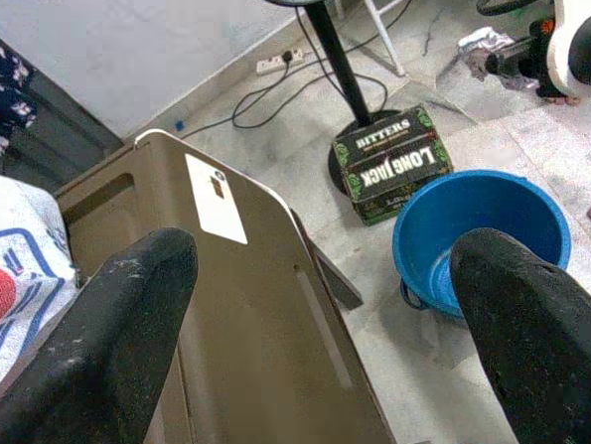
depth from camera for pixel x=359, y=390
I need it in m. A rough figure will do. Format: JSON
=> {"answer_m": 0.36}
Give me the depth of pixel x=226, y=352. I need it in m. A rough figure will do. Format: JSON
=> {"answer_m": 0.26}
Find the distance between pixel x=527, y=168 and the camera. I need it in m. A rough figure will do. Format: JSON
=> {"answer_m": 0.94}
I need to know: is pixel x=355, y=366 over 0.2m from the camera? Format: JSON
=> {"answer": true}
